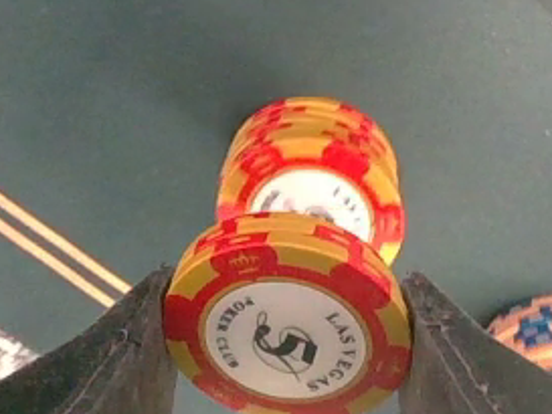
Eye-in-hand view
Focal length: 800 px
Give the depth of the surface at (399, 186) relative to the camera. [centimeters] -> About 17.2 centimeters
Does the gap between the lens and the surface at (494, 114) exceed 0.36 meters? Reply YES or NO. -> NO
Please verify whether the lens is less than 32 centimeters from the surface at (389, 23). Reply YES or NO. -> YES
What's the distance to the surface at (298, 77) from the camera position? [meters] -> About 0.174 meters
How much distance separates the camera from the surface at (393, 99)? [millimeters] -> About 173 millimeters
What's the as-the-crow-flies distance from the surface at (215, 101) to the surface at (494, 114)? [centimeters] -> About 6.2 centimeters
